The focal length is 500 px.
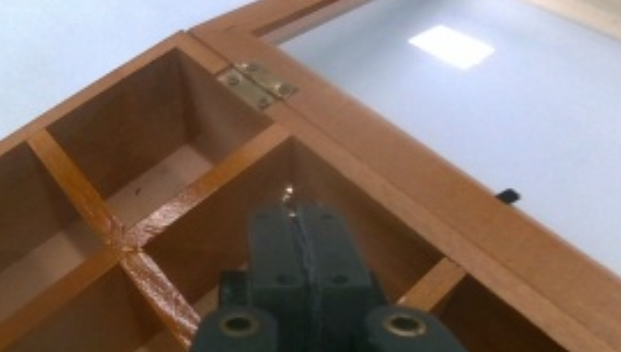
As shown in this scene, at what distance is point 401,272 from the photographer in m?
0.144

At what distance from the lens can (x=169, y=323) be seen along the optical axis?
117mm

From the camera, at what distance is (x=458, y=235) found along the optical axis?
13.1 cm

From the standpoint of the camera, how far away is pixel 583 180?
0.665ft

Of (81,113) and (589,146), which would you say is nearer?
(81,113)

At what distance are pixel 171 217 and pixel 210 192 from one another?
0.013 meters

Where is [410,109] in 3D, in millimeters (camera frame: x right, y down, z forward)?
(42, -28, 228)

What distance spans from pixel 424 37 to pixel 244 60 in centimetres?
11.2

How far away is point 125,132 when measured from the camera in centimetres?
18.6

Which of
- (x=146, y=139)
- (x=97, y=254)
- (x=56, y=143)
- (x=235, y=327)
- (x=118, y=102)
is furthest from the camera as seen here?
(x=146, y=139)

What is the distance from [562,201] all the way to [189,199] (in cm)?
13.9

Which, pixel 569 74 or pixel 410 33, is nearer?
pixel 569 74

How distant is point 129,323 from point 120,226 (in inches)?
1.38

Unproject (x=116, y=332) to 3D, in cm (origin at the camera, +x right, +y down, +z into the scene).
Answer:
(-6.0, 4.9, 14.6)

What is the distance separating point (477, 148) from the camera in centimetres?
21.4

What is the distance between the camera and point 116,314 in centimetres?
14.0

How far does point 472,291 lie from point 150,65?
0.129m

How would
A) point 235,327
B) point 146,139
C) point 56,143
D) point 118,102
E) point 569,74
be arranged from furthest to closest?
point 569,74 > point 146,139 > point 118,102 > point 56,143 > point 235,327

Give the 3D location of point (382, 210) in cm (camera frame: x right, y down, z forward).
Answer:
(1.9, 1.0, 13.7)

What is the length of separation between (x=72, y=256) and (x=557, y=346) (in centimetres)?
16.3

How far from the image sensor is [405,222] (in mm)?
133

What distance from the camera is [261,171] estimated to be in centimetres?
15.2

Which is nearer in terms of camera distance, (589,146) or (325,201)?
(325,201)
